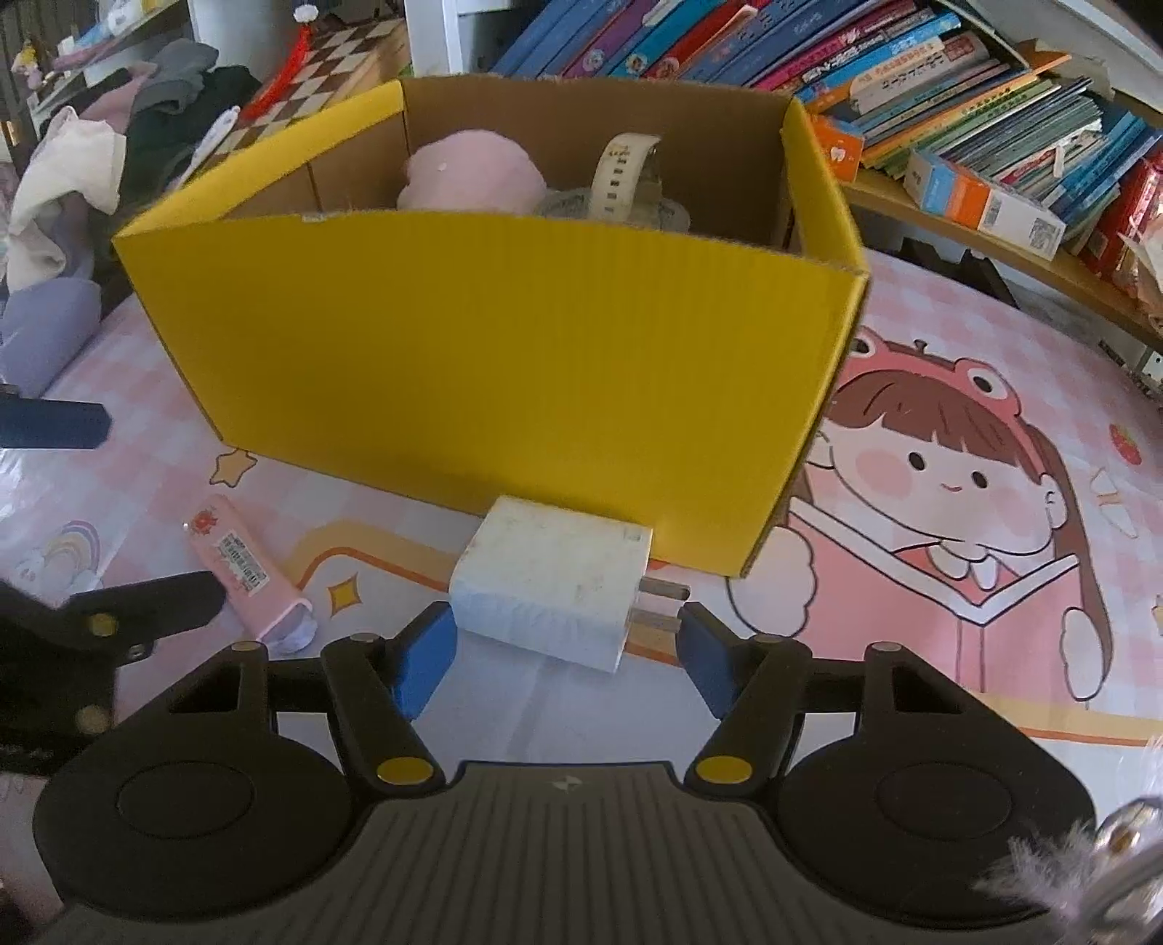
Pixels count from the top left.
Claim one: the white charger is bigger than the yellow cardboard box located at column 509, row 364. Claim two: the yellow cardboard box located at column 509, row 364 is bigger than the white charger. Which claim is false, claim one or claim two?
Answer:
claim one
Should the robot plan a wider path for the white charger than for the yellow cardboard box located at column 509, row 364?
Answer:
no
